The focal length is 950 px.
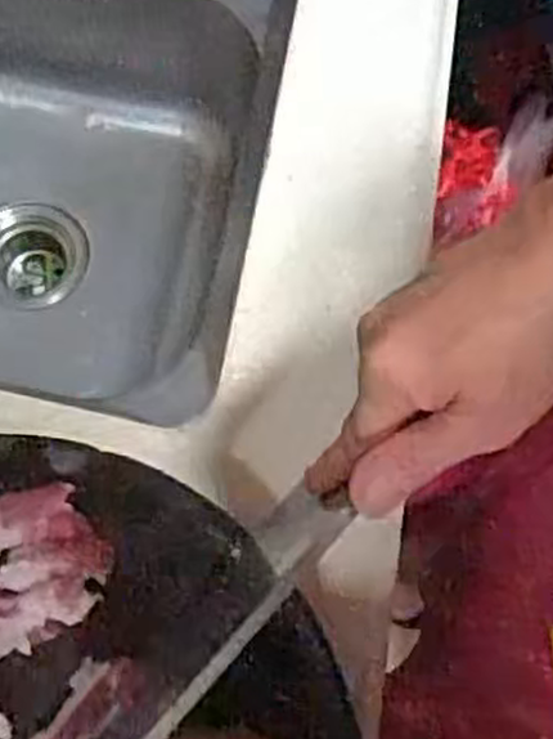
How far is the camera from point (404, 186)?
2.253ft

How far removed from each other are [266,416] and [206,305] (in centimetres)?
29.6

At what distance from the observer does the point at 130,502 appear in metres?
0.526

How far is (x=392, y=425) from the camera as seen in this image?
41.0cm

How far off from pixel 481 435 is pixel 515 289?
2.36 inches

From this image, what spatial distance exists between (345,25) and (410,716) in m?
0.512

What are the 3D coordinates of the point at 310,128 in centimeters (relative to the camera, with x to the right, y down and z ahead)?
(2.5, -18.0, 69.6)

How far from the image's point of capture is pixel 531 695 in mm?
479

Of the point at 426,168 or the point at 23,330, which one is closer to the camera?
the point at 426,168

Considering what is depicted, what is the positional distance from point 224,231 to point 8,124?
0.786ft

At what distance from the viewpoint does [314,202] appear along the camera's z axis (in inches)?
26.34

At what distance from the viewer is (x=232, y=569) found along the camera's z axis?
20.54 inches

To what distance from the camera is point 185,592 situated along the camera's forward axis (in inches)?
20.32

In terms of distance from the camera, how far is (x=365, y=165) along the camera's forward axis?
2.257ft

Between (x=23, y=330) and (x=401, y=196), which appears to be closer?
(x=401, y=196)

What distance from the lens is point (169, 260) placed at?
0.879 metres

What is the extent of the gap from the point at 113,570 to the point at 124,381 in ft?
1.132

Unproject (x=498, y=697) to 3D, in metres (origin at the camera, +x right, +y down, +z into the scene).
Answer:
(0.102, 0.153, 0.501)

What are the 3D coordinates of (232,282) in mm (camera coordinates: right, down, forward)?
(-42, -83, 883)

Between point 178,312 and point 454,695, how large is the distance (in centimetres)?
43.7
